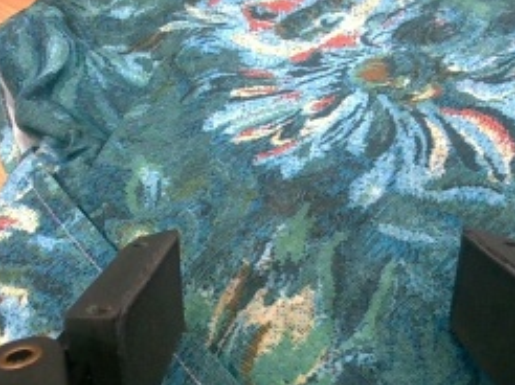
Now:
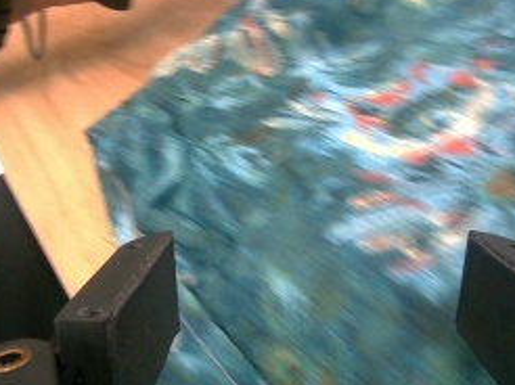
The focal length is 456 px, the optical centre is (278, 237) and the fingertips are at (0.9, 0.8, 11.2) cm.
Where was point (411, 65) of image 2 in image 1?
out of view
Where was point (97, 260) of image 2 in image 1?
out of view
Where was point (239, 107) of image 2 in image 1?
[137, 16]
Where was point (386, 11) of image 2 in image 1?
out of view
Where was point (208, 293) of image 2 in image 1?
[70, 179]
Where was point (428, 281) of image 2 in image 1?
[286, 162]
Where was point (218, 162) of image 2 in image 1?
[113, 68]
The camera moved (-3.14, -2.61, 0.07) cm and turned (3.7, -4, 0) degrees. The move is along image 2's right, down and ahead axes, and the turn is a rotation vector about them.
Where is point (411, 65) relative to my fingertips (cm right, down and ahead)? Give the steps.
In image 1: out of view, so can't triangulate
Depth by eye ≈ 18.9 cm
Right of the camera = (x − centre x) × depth / focal length = (411 − 278) × 18.9 / 456 = 5.5 cm
Down from the camera = (y − centre y) × depth / focal length = (65 − 237) × 18.9 / 456 = -7.1 cm
Offset = (right, down, depth) − fingertips = (5.5, -7.1, 18.9) − (0.9, 0.8, 11.2) = (4.6, -7.9, 7.7) cm
If I closed now, would that point be between the fingertips? no
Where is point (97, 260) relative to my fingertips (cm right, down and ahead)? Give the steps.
In image 1: out of view, so can't triangulate
Depth by eye ≈ 17.8 cm
Right of the camera = (x − centre x) × depth / focal length = (97 − 278) × 17.8 / 456 = -7.1 cm
Down from the camera = (y − centre y) × depth / focal length = (260 − 237) × 17.8 / 456 = 0.9 cm
Offset = (right, down, depth) − fingertips = (-7.1, 0.9, 17.8) − (0.9, 0.8, 11.2) = (-8.0, 0.1, 6.6) cm
If I closed now, would that point be between the fingertips? no
